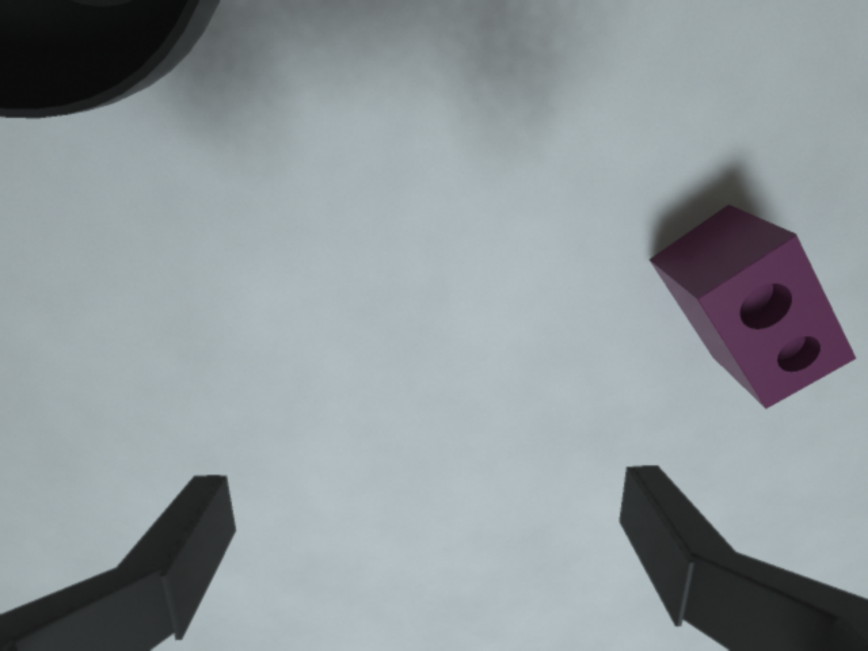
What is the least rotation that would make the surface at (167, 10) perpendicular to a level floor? 46 deg
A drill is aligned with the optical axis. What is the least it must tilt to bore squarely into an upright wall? 62 deg
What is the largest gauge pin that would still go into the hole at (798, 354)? 16 millimetres
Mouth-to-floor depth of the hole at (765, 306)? 10 millimetres
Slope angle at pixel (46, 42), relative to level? 46 deg
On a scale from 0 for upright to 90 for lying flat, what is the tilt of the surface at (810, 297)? 90 deg
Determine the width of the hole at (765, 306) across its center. 18 millimetres
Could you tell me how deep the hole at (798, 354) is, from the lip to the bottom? 8 millimetres
